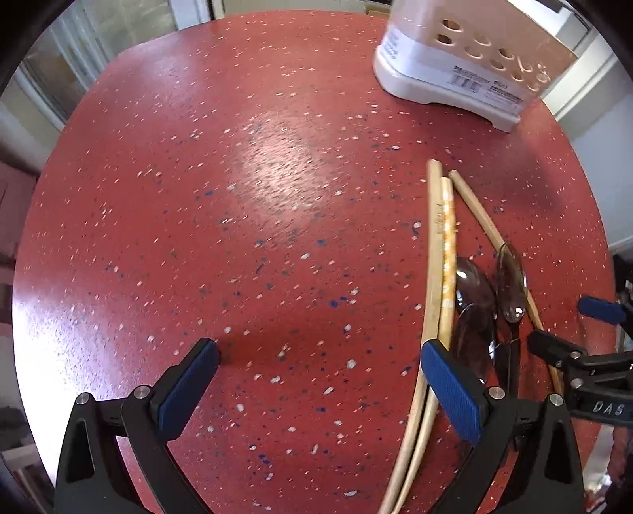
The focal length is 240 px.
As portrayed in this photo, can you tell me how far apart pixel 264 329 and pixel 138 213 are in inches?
3.31

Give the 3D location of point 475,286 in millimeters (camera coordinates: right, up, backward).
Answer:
(68, -7, -92)

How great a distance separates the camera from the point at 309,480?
74 mm

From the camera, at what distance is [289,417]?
80mm

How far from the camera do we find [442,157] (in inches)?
4.36

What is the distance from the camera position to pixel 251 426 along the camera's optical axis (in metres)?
0.078

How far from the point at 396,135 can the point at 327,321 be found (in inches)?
3.97

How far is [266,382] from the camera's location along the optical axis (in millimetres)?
83

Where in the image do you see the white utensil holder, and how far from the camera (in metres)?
(447, 79), 0.107 metres

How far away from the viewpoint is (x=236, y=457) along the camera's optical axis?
0.074m

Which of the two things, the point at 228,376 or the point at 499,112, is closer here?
the point at 228,376

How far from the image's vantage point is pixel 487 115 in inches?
4.67

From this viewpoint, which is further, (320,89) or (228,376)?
(320,89)

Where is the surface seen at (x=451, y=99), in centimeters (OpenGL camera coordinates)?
(8.8, 11.5, -11.7)

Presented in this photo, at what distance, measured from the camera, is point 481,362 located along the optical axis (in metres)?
0.084

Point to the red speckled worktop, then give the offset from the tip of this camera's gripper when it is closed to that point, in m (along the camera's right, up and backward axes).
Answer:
(277,198), offset (-0.018, 0.065, 0.032)

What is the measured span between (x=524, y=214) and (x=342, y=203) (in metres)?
0.118

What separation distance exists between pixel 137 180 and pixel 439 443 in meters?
0.197
